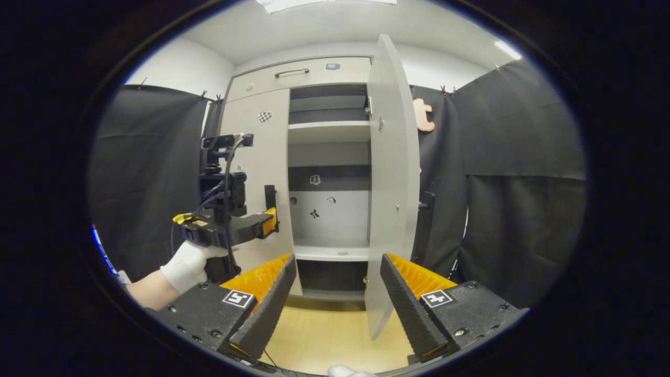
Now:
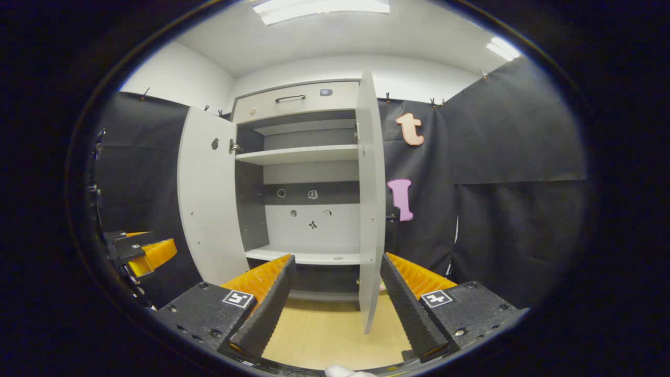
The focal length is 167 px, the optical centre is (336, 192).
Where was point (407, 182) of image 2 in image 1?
[419, 169]
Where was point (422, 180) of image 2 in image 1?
[432, 168]
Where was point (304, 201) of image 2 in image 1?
[305, 187]
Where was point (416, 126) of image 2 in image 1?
[427, 112]
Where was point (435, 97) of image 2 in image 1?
[445, 85]
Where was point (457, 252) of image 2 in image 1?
[465, 247]
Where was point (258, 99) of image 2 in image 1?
[256, 75]
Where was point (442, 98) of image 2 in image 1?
[453, 86]
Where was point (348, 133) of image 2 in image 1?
[357, 112]
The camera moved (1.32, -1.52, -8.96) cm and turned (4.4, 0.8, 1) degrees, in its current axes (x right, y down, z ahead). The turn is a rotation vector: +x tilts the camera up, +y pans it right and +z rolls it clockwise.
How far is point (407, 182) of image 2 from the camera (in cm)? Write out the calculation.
Match in image 1: (419, 169)
Lens distortion: too large to triangulate
Depth ≈ 108.0 cm
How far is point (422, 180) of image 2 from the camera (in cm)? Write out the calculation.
Match in image 1: (432, 168)
Lens distortion: too large to triangulate
Depth ≈ 108.9 cm
